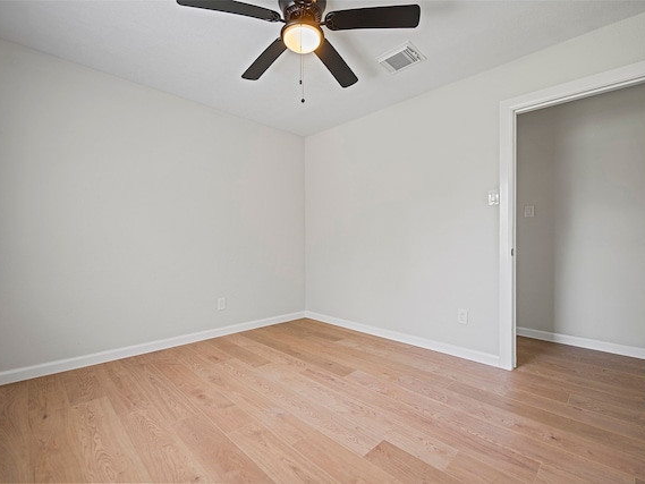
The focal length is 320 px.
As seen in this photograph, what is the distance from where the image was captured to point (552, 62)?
2.28 meters

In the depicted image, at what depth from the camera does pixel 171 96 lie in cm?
311

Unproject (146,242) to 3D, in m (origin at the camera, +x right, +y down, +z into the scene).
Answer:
(-1.58, 0.00, 2.96)

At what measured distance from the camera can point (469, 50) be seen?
233cm

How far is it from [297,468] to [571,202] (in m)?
3.29

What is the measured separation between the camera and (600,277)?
2.89 m

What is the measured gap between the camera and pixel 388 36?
220 cm

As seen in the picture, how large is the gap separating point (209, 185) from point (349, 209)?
1544 millimetres

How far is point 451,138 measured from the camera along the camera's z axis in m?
2.82

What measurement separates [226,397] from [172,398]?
0.33m

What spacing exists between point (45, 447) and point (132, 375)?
84 centimetres

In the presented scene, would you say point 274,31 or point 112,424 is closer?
point 112,424

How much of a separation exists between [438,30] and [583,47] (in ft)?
3.29

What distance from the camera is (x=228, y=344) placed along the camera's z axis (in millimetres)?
3169

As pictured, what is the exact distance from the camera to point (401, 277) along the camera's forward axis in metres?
3.23

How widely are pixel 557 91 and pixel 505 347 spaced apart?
1.90 meters

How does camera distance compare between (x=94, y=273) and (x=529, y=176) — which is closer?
(x=94, y=273)

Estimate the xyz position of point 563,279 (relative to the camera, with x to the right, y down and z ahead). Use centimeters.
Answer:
(235, 36, 310)

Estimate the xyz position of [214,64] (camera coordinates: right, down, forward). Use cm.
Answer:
(-84, -140, 256)

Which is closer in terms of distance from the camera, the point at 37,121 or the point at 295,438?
the point at 295,438

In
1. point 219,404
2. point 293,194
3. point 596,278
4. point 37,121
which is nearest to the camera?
point 219,404

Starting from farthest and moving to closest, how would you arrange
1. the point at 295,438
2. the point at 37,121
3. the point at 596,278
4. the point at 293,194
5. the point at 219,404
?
the point at 293,194 > the point at 596,278 > the point at 37,121 > the point at 219,404 > the point at 295,438

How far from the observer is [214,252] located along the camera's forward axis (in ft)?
11.2
